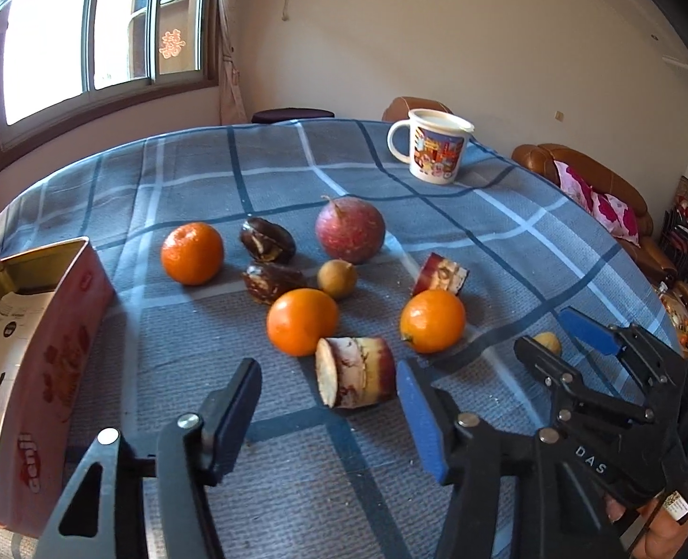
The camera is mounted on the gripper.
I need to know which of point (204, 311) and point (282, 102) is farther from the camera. point (282, 102)
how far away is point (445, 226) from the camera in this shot 289 mm
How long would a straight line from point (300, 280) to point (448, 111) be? 1449 mm
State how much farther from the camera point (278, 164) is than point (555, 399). 249 mm
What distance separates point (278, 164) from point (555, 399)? 381 mm
